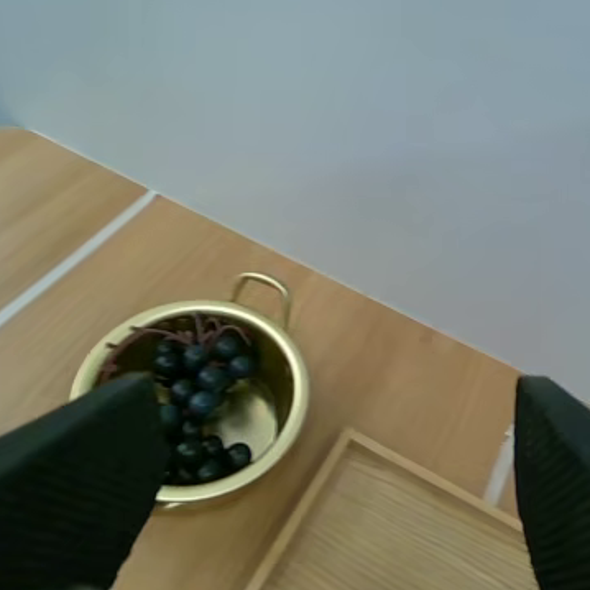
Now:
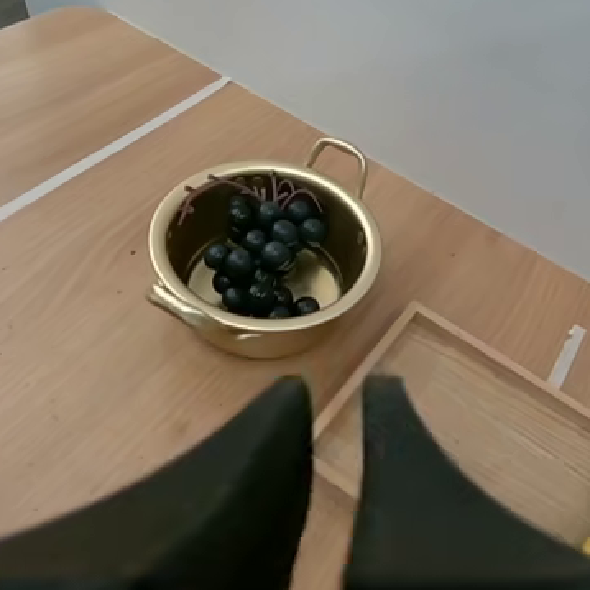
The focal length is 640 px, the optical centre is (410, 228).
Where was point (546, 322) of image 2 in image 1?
[483, 426]
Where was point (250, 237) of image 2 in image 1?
[177, 388]
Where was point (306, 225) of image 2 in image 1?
[234, 364]
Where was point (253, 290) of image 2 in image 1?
[182, 447]
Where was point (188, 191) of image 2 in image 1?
[109, 348]
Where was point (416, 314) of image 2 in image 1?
[351, 442]
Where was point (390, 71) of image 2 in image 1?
[309, 188]
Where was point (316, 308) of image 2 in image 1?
[247, 458]
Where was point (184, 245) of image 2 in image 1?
hidden
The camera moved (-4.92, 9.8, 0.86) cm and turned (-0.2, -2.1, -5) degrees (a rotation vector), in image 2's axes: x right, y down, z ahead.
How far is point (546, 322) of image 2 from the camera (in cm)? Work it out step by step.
Match in image 1: (483, 426)
Lens distortion: small
With the camera's turn undone = (483, 426) rotated by (0.2, 2.1, 5) degrees = (489, 431)
Parallax in y = 431 − 322 = 109 px
Pixels from centre = 431 − 228 = 203 px
Depth = (focal length × move down − pixels from centre × move ahead) ÷ parallax = (640 × 9.8 − 203 × 0.86) ÷ 109 = (6272 − 174.58) ÷ 109 = 6097.42 ÷ 109 = 55.9 cm
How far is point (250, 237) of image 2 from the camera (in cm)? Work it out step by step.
Match in image 1: (177, 388)
Lens distortion: small
With the camera's turn undone = (177, 388) rotated by (0.2, 2.1, 5) degrees = (191, 364)
Parallax in y = 364 − 237 = 127 px
Pixels from centre = 364 − 228 = 136 px
Depth = (focal length × move down − pixels from centre × move ahead) ÷ parallax = (640 × 9.8 − 136 × 0.86) ÷ 127 = (6272 − 116.96) ÷ 127 = 6155.04 ÷ 127 = 48.5 cm
